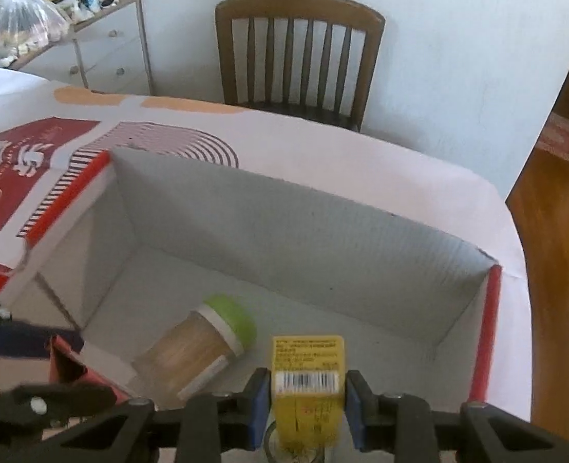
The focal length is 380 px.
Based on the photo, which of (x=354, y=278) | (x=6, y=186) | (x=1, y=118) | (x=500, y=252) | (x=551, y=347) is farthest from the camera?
(x=551, y=347)

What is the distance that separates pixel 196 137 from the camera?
44.8 cm

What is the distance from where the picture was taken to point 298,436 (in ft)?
0.417

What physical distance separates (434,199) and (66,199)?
13.42 inches

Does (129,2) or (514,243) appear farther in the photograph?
(129,2)

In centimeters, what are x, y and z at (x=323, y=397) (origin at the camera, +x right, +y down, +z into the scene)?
(1.3, 5.7, 12.2)

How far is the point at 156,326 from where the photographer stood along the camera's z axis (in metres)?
0.284

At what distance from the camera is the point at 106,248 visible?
0.954ft

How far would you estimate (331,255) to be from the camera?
255mm

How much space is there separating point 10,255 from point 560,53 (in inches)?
48.43

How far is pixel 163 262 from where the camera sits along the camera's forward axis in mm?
324

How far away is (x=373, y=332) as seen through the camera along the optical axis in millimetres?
282

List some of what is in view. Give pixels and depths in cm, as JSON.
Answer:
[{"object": "yellow carton", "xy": [308, 390], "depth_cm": 12.3}]

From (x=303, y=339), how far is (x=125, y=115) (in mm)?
479

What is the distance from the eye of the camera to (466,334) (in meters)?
0.203

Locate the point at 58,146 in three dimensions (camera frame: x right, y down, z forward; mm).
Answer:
(-296, -122, 434)

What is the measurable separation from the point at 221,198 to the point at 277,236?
0.153 feet

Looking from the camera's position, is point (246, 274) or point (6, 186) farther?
point (6, 186)
